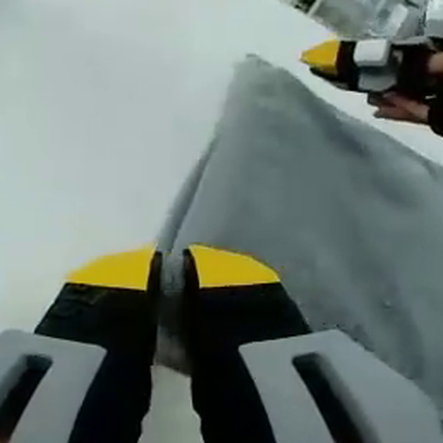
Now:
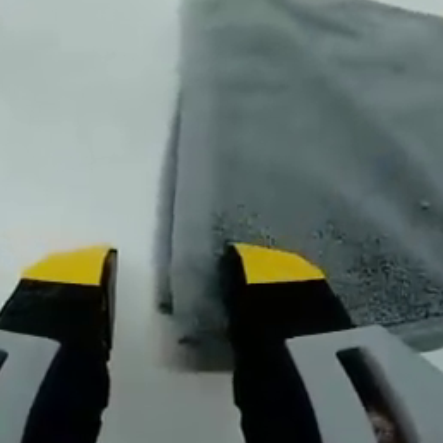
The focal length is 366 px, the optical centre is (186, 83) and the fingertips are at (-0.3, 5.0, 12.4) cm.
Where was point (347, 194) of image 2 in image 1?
[326, 271]
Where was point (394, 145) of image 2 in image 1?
[374, 249]
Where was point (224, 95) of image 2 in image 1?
[252, 157]
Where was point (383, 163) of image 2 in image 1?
[361, 260]
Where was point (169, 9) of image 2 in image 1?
[220, 78]
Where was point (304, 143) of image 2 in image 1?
[304, 219]
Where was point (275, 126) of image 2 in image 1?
[283, 197]
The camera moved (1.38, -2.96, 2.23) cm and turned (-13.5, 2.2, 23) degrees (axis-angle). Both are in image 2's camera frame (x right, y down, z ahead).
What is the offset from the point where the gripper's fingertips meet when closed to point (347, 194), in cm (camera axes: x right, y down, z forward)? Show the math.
Match in image 1: (326, 271)
Lens distortion: too large to triangulate
Depth by eye ≈ 15.8 cm
Right of the camera ≈ 7.8 cm
Down from the camera ≈ 5.4 cm
From the fingertips = (right, down, depth) − fingertips = (7.8, 5.4, 15.8) − (-0.3, 5.0, 12.4) = (8.1, 0.4, 3.4) cm
If I closed now, would that point be between the fingertips? no
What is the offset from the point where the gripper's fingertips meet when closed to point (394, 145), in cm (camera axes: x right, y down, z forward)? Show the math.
Match in image 1: (374, 249)
Lens distortion: too large to triangulate
Depth by eye ≈ 19.1 cm
Right of the camera ≈ 12.5 cm
Down from the camera ≈ 3.7 cm
From the fingertips = (right, down, depth) − fingertips = (12.5, 3.7, 19.1) − (-0.3, 5.0, 12.4) = (12.8, -1.3, 6.7) cm
If I closed now, would that point be between the fingertips? no
